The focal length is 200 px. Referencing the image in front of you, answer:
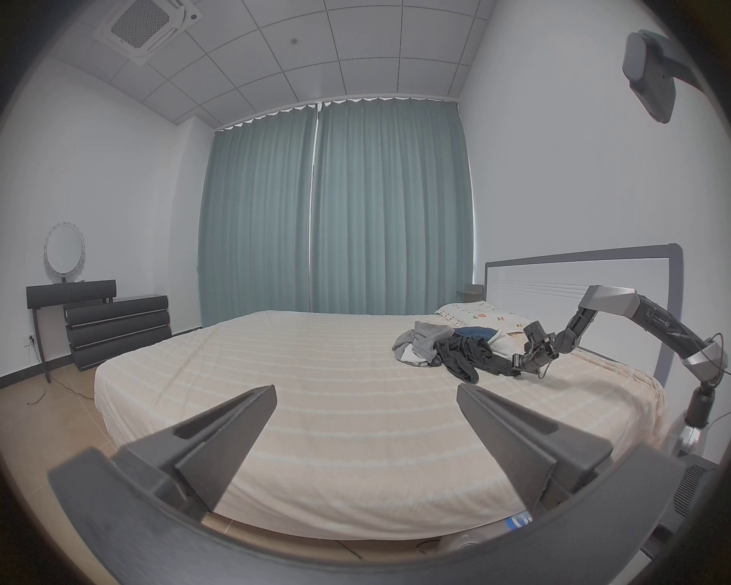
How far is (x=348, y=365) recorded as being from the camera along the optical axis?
68.8cm

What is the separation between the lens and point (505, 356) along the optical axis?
2.145 ft

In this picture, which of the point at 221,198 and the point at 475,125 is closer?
the point at 475,125

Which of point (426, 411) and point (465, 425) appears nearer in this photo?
point (465, 425)

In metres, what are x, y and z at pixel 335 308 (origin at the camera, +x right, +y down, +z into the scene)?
(-0.310, 0.171, 2.022)

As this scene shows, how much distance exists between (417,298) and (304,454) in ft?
5.898

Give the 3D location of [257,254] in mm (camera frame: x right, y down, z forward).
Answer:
(-1225, -426, 2050)

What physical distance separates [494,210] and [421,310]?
1150 millimetres

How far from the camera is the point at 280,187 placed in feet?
6.425

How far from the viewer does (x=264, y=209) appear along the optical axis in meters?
1.996

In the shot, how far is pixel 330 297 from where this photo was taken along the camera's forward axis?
201.8 cm

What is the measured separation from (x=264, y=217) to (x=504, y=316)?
240.8cm

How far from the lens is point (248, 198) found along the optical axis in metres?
2.001

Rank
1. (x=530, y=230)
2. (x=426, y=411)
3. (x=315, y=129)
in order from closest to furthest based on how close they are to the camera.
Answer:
(x=426, y=411), (x=530, y=230), (x=315, y=129)

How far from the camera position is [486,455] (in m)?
0.265

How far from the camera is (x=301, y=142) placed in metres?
1.890

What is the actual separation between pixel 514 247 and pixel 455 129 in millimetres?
1632

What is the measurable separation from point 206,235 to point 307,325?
2.134m

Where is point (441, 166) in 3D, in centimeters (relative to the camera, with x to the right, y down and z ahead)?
(81.3, -133.8, 180.7)

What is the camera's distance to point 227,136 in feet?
6.418

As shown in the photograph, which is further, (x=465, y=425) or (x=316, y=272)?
(x=316, y=272)

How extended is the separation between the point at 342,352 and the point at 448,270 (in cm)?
154.9

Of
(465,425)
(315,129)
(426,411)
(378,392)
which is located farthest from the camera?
(315,129)
